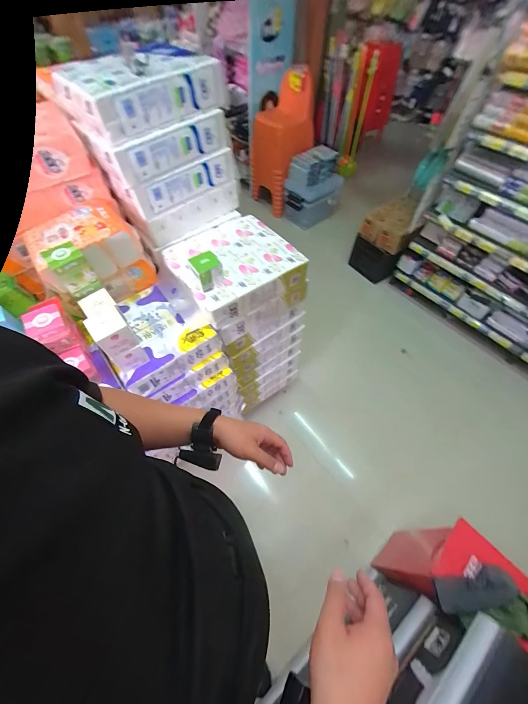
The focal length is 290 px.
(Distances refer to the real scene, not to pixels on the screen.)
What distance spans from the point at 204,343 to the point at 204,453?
0.370 meters

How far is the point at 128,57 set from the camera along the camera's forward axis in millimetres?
649

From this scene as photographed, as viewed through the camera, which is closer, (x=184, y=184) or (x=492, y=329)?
(x=184, y=184)

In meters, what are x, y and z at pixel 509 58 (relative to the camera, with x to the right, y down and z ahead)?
(1.060, -1.268, 1.237)

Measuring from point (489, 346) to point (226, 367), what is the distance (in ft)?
5.402

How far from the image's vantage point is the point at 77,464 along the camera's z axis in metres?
0.274

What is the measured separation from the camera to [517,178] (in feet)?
4.101

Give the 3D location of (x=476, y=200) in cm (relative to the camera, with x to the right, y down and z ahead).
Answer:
(105.2, -75.1, 141.6)

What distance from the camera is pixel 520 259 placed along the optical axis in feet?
4.539

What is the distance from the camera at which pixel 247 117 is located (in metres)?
2.011

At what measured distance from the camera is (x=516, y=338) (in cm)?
161.2

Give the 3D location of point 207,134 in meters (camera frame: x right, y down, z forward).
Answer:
(-0.149, -0.574, 0.756)

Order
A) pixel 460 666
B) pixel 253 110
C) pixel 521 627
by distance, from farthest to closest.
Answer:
pixel 253 110
pixel 521 627
pixel 460 666

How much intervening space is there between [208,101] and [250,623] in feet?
3.318

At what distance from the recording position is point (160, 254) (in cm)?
88.0

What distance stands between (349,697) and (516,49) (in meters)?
2.051

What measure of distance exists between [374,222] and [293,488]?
1826mm

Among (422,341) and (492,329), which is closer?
(492,329)

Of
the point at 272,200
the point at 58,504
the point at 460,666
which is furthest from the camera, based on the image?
the point at 272,200

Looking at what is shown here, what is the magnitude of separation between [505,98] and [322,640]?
72.11 inches

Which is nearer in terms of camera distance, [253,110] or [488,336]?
[488,336]

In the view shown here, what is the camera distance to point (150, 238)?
2.845 feet

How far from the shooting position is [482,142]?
1.287 metres
